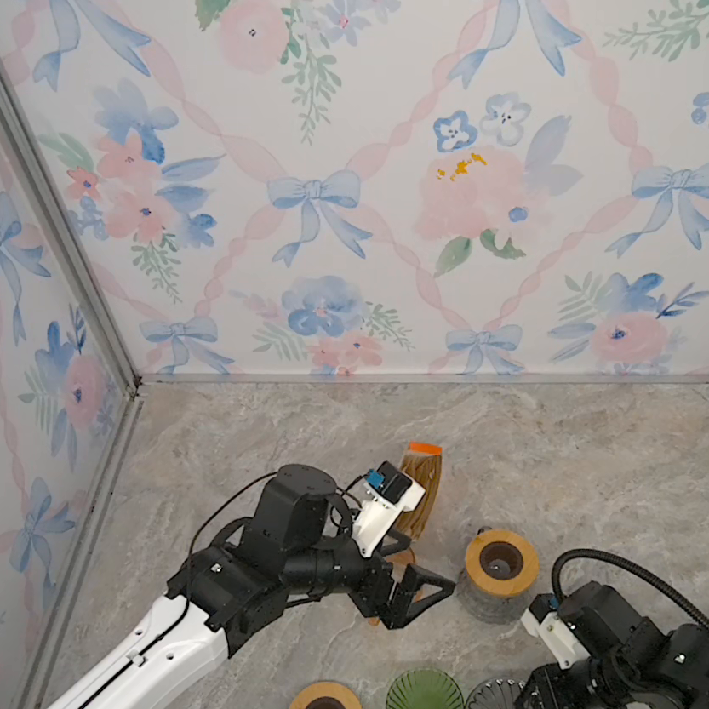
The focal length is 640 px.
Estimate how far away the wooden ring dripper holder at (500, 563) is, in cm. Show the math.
Edges: (476, 587), (524, 539)
Physical size ≈ 9.7 cm
Size in pixels = √((524 - 476)² + (587 - 539)²) = 68 px
Distance from the camera = focal length · physical size / size in pixels = 640 · 9.7 / 68 = 91.3 cm
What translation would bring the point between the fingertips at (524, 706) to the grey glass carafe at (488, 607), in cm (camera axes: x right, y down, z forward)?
-3.1, -10.0, 9.8
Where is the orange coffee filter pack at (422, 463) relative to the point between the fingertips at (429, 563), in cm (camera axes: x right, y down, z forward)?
0.4, -10.6, 28.9
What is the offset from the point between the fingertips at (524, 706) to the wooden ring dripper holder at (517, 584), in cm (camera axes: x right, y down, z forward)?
0.1, -14.2, 5.5
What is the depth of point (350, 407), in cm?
120.3
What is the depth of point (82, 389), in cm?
112.0
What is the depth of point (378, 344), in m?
1.227
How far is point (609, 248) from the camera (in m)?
1.078
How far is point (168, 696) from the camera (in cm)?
48.9
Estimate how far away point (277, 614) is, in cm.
57.0
